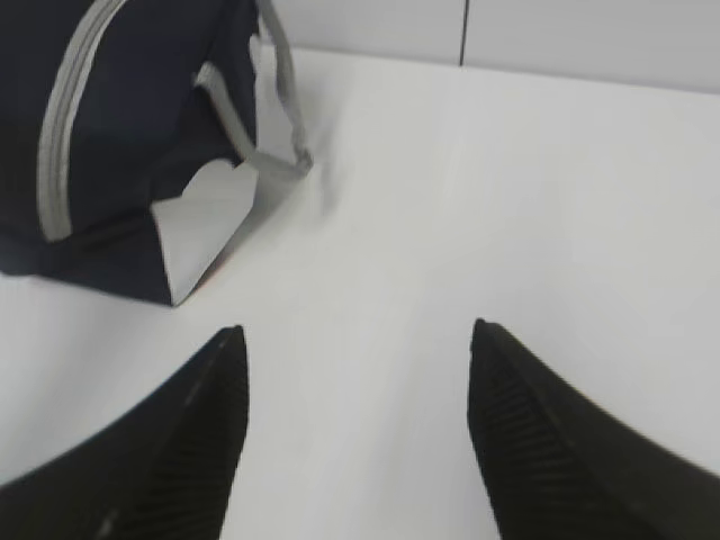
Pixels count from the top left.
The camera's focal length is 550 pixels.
* **the lunch bag at pixel (x=113, y=135) left/right of gripper:** left
* **camera range to the lunch bag at pixel (x=113, y=135) (inches):** 11.4
